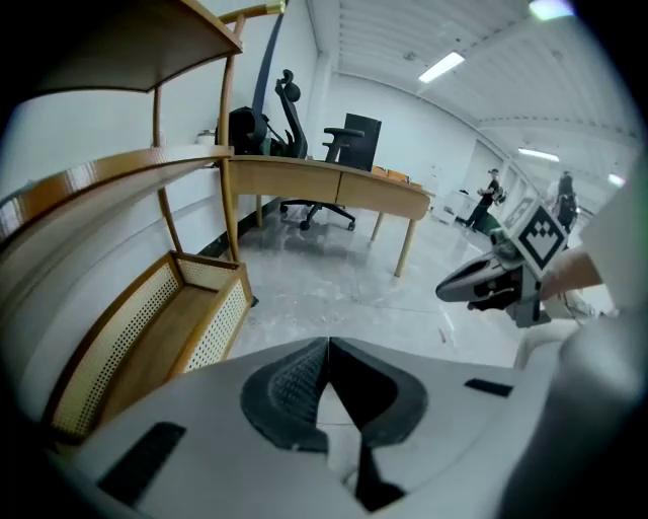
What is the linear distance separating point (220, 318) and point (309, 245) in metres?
0.659

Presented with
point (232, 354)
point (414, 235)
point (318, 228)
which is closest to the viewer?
point (232, 354)

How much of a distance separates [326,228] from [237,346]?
37.88 inches

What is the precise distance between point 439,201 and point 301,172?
15.673 ft

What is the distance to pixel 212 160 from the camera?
7.70 inches

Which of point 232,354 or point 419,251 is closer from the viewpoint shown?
point 232,354

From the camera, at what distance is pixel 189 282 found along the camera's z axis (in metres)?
0.438

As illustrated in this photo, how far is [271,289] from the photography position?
0.577 metres

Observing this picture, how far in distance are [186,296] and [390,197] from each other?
825 mm

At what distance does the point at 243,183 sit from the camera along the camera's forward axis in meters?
0.467

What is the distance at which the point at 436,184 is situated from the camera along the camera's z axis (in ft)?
10.565

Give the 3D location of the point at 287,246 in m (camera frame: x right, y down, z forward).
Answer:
(-0.216, -0.074, 0.845)

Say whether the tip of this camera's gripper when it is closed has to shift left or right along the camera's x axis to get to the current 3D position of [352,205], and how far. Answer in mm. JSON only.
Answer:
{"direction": "right", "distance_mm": 98}

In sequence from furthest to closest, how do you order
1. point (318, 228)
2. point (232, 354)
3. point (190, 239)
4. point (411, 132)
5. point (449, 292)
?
point (411, 132) → point (318, 228) → point (190, 239) → point (232, 354) → point (449, 292)

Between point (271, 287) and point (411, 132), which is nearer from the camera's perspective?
point (271, 287)

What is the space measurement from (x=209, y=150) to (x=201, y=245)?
1.654 feet

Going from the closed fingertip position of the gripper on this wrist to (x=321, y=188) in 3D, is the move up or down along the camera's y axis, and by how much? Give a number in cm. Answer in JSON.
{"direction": "up", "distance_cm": 30.8}

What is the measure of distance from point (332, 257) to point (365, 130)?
1.552 meters

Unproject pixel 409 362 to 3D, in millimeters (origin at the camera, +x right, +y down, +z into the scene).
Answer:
(43, 53, 63)

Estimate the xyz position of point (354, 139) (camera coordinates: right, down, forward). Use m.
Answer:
(0.328, -1.330, 1.402)

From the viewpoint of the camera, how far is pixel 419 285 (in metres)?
0.764

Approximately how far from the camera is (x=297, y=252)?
812 mm

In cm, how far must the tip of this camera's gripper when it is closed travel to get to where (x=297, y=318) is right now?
42.3

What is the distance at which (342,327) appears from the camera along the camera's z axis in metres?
0.493

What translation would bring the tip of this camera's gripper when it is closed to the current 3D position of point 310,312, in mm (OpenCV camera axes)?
(-61, 136, 413)

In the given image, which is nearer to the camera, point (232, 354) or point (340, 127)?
point (232, 354)

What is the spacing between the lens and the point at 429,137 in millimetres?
2740
